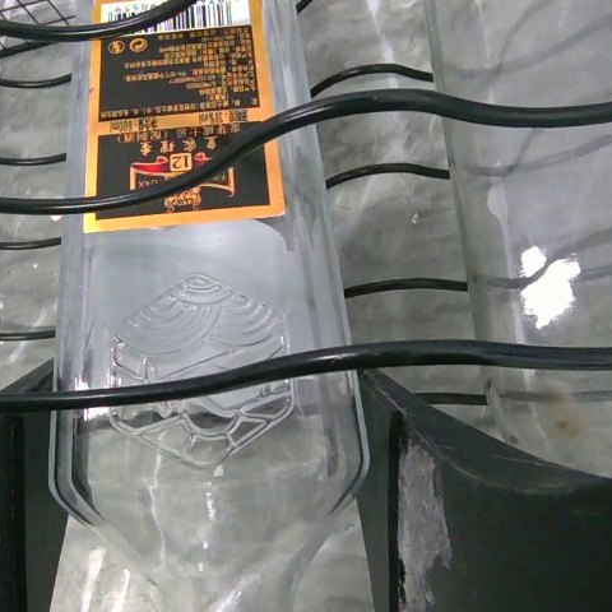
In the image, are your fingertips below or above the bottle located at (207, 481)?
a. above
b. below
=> a.
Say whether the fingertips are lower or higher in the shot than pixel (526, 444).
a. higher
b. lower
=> a.
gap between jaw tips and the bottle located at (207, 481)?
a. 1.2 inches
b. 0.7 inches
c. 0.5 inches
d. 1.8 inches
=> d.
